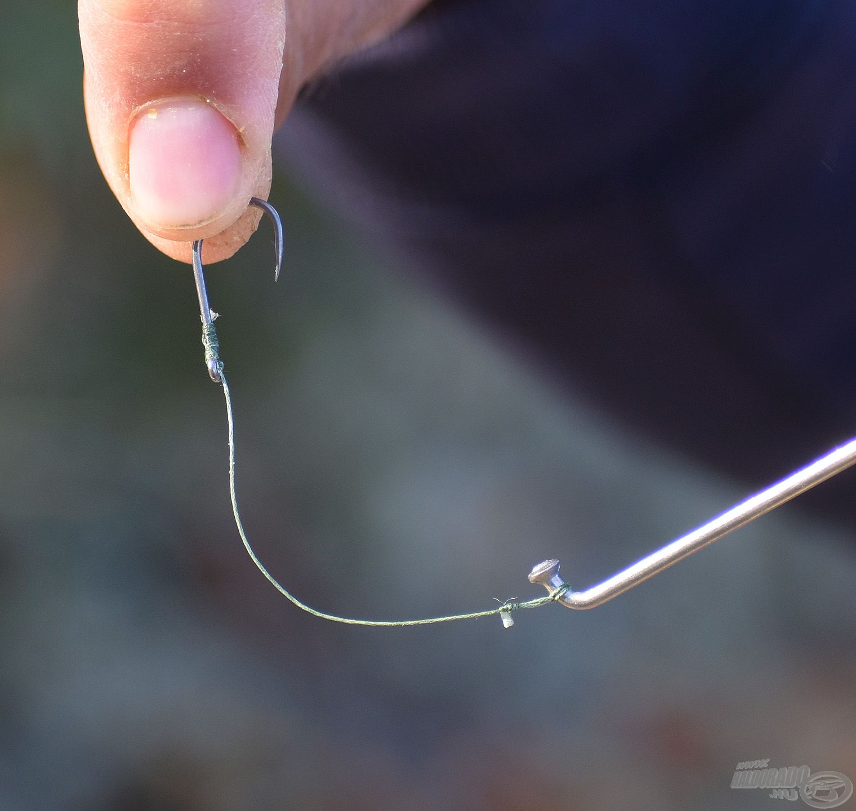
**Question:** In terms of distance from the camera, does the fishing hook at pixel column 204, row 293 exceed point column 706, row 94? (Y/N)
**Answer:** N

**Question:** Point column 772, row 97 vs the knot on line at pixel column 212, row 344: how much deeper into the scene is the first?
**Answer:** About 2.5 centimeters

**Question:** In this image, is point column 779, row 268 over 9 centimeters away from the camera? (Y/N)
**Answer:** Y

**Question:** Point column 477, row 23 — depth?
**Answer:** About 14.8 centimeters

